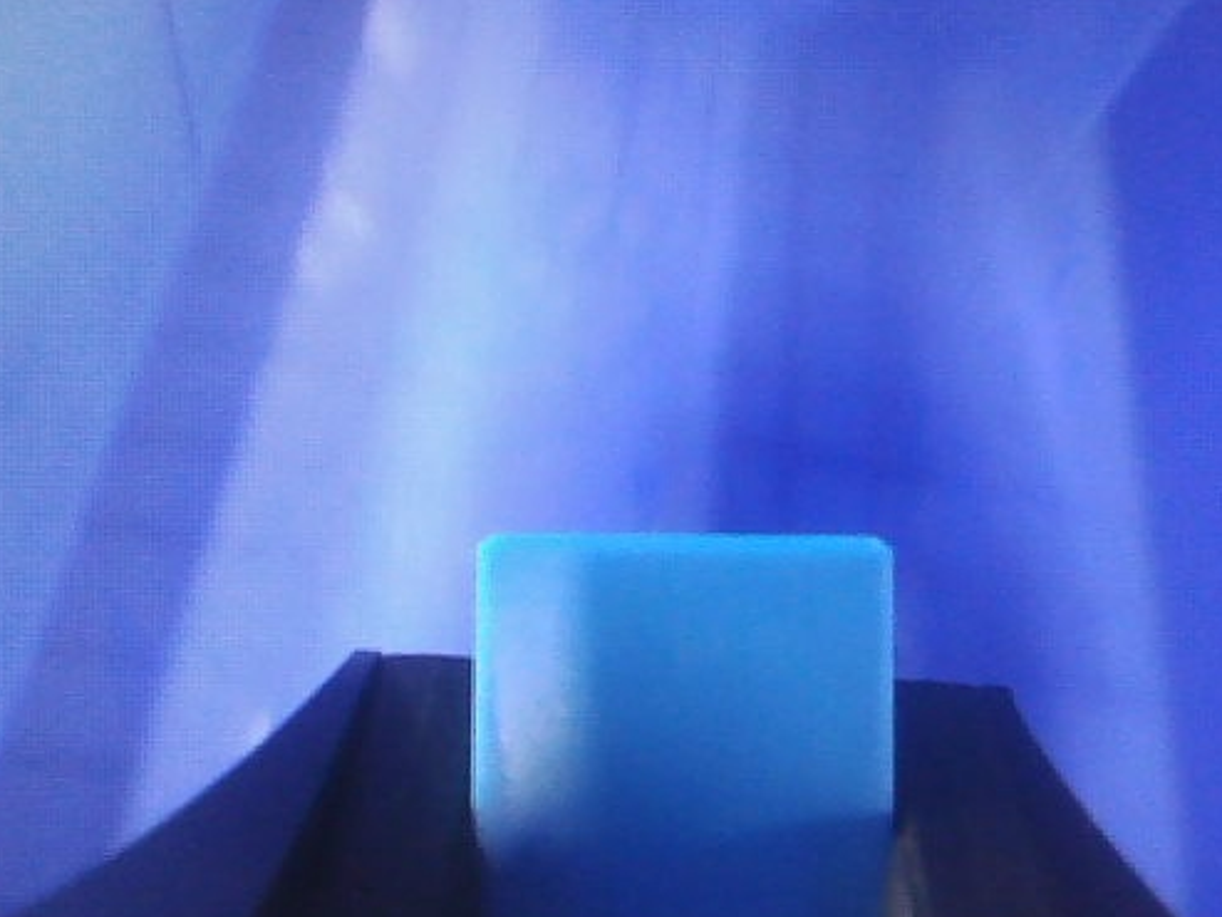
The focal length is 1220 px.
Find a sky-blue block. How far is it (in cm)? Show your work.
Pixel: (687, 687)
Opposite edges: (474, 749), (891, 749)
Apparent size = 891 − 474 = 417 px
Actual size ≈ 3.3 cm
Distance = focal length × actual size / apparent size = 1220 × 3.3 / 417 = 9.7 cm
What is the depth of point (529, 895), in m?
0.096
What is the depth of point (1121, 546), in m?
0.387
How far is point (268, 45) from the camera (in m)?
0.408
